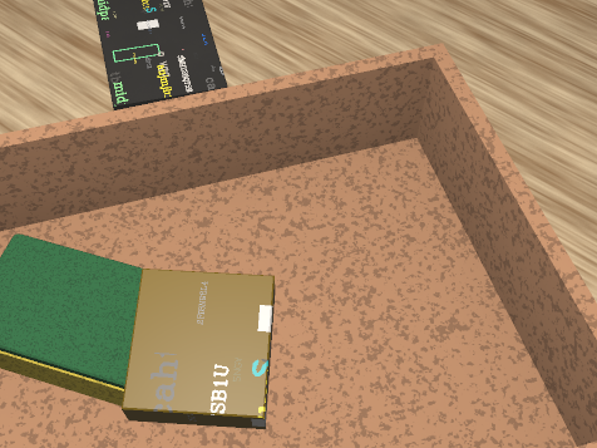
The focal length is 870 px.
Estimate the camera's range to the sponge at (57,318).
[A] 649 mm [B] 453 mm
[B]

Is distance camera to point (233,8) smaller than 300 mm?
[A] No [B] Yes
[A]

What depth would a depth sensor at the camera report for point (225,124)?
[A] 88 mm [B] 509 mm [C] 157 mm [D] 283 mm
[B]

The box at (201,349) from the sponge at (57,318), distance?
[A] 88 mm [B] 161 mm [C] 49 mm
[A]

